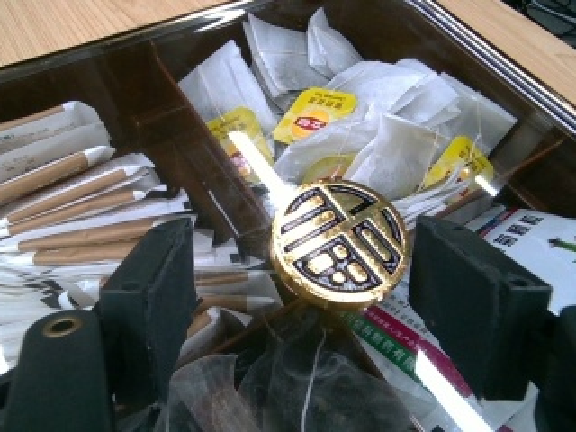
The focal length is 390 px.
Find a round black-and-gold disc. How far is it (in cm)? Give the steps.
Location: (337, 238)
Endpoints: (270, 244), (407, 244)
Size in the image = 407 − 270 = 137 px
Physical size ≈ 3.0 cm
Distance from the camera = focal length × physical size / size in the image = 390 × 3.0 / 137 = 8.5 cm
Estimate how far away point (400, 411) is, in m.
0.098
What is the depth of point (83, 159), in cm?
14.8
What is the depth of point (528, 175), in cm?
17.3
